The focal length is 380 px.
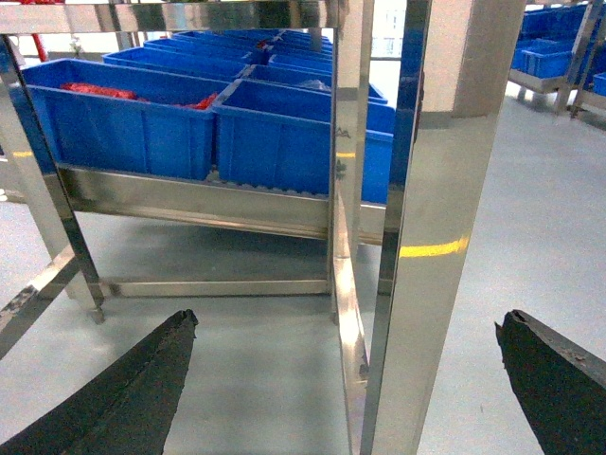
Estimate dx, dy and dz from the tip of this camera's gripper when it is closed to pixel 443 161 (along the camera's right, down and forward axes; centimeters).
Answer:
(5.4, -5.8, 7.7)

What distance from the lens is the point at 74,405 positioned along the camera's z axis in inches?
2.74

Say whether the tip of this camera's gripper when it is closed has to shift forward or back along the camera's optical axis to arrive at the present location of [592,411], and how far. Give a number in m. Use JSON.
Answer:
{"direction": "back", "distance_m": 0.031}

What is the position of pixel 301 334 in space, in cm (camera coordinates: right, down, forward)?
(-1.8, 22.8, 88.1)

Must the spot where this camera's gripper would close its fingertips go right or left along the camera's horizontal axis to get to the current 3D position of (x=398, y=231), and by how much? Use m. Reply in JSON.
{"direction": "right", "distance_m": 0.038}

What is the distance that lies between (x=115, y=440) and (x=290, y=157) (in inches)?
32.60

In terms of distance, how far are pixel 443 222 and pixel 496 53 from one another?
0.259ft

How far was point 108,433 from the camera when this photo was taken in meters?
0.069

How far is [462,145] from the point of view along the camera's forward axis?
0.572 ft

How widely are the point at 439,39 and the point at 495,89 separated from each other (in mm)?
33

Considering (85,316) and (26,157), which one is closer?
(26,157)

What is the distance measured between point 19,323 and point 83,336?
234mm

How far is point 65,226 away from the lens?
2.521 ft

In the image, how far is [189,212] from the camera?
2.893ft

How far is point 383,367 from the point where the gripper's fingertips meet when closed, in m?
0.172

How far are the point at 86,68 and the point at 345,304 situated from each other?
3.194 ft

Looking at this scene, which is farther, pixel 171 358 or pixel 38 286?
pixel 38 286

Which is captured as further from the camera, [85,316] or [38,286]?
[85,316]

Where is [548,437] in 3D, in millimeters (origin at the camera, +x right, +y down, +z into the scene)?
(52, 44, 83)

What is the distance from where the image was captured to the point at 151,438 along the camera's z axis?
0.083 meters

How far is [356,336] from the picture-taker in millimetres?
621

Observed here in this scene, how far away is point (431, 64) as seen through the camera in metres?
0.160

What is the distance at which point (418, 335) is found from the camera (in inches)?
9.26

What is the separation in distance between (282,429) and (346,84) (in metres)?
0.618

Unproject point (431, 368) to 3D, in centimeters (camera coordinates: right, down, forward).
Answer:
(8.1, 8.8, 25.2)

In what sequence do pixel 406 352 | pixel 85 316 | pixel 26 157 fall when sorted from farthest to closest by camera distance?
1. pixel 85 316
2. pixel 26 157
3. pixel 406 352

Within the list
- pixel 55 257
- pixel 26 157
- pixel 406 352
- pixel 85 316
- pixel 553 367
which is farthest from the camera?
pixel 85 316
